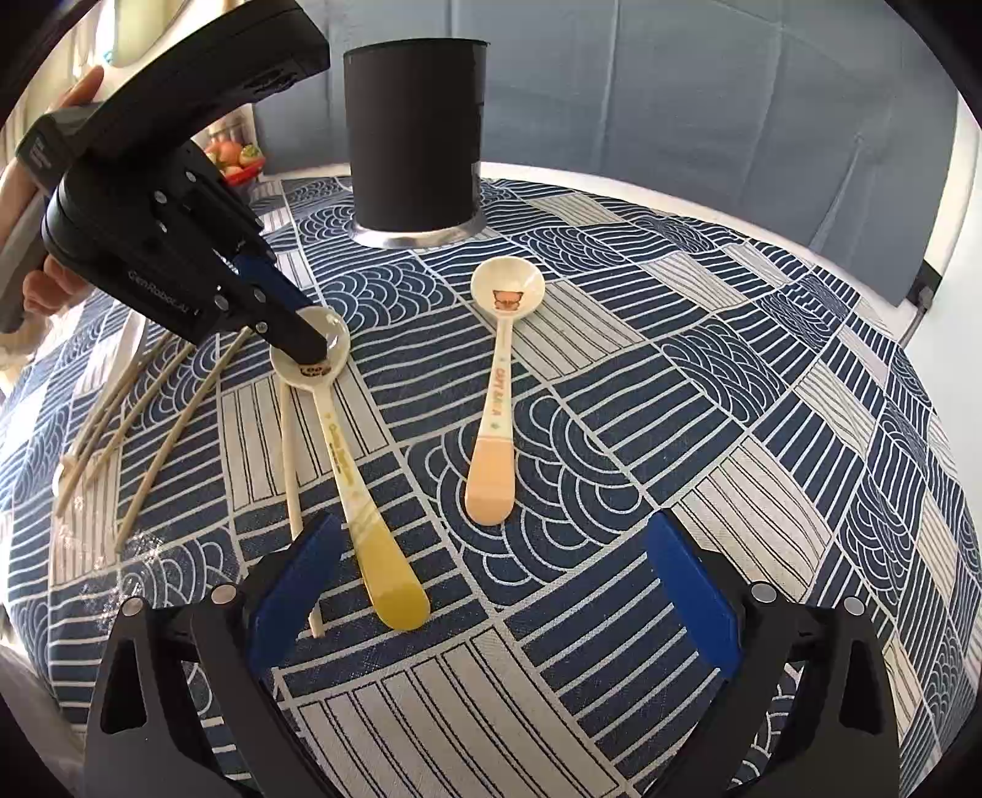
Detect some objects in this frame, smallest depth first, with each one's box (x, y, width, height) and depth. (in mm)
1. wooden chopstick: [277, 378, 48, 260]; 98 mm
2. black cylindrical container: [344, 38, 143, 210]; 186 mm
3. white spoon: [465, 257, 80, 268]; 215 mm

